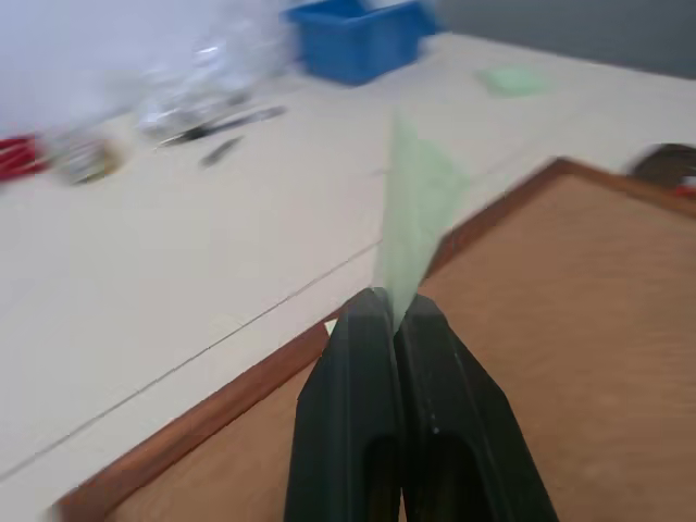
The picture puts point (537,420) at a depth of 18.9 cm.
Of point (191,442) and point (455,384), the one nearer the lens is point (455,384).
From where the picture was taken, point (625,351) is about 21.3 cm away.
